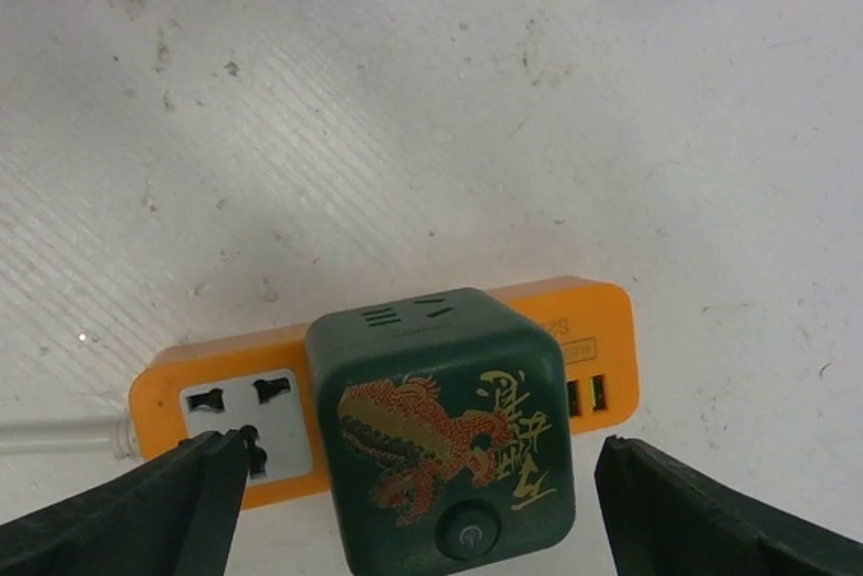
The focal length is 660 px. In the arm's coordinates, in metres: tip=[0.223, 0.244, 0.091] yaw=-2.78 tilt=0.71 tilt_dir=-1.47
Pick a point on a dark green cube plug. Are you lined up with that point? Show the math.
Dark green cube plug: pixel (439, 369)
Where the gripper would land, going straight down: (418, 442)
Offset right in the picture ≈ 0.003 m
Offset up in the picture ≈ 0.018 m
Picture right, in the arm's axes = (cos(yaw), sin(yaw)) = (cos(-2.78), sin(-2.78)) = (-0.935, -0.354)
Picture up, in the arm's axes = (-sin(yaw), cos(yaw)) = (0.354, -0.935)
Move = offset right × picture right + offset up × picture up = 0.003 × (-0.935, -0.354) + 0.018 × (0.354, -0.935) = (0.004, -0.018) m
Target = tip + move = (0.223, 0.244) + (0.004, -0.018) = (0.227, 0.226) m
Length of the move = √(0.004² + (-0.018)²) = 0.018 m
Lined up (within 0.02 m)? 0.018 < 0.02, so yes
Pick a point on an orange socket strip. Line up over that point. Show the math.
Orange socket strip: pixel (581, 309)
Where the gripper would land, going straight down: (418, 442)
Offset right in the picture ≈ 0.064 m
Offset up in the picture ≈ 0.023 m
Picture right, in the arm's axes = (cos(yaw), sin(yaw)) = (cos(-2.78), sin(-2.78)) = (-0.935, -0.354)
Picture up, in the arm's axes = (-sin(yaw), cos(yaw)) = (0.354, -0.935)
Move = offset right × picture right + offset up × picture up = 0.064 × (-0.935, -0.354) + 0.023 × (0.354, -0.935) = (-0.052, -0.044) m
Target = tip + move = (0.223, 0.244) + (-0.052, -0.044) = (0.171, 0.200) m
Length of the move = √((-0.052)² + (-0.044)²) = 0.068 m
Lined up to begin with (within 0.02 m)? 0.068 ≥ 0.02, so no
